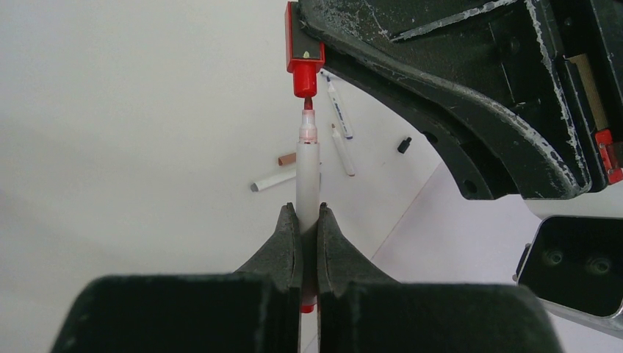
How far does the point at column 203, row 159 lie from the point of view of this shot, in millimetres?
371
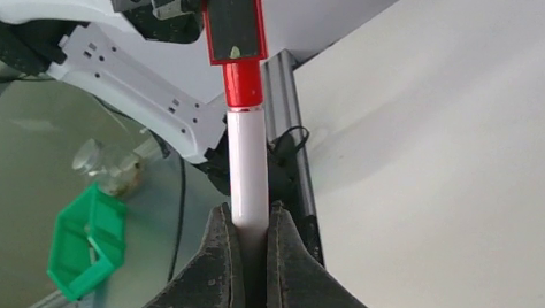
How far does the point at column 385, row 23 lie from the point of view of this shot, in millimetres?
747
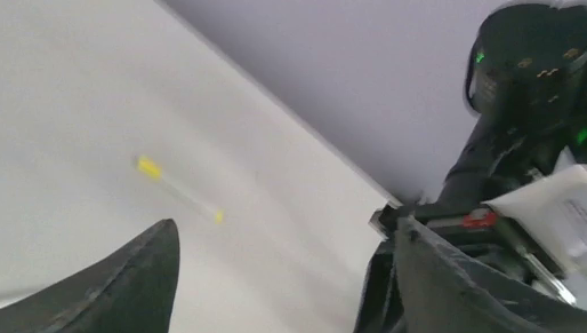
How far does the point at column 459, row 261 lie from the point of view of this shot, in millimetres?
108
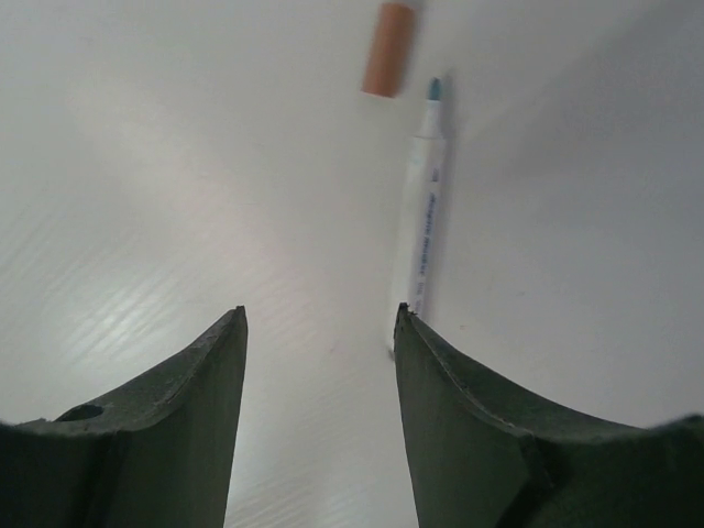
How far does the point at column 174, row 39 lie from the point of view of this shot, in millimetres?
185
